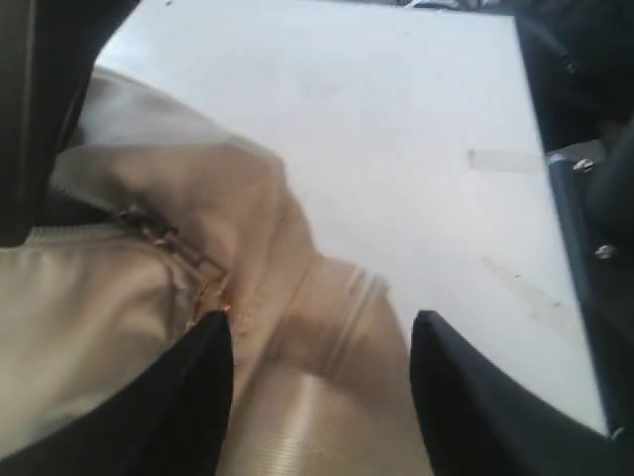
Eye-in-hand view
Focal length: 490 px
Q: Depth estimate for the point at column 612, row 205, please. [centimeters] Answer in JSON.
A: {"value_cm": 29.9}
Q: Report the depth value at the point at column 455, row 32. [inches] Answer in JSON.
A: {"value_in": 19.4}
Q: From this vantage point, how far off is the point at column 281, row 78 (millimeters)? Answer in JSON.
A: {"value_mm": 433}
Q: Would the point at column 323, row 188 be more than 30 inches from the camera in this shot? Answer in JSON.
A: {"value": false}
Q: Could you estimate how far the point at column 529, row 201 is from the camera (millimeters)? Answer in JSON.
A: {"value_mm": 357}
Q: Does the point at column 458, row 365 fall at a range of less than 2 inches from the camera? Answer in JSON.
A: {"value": false}
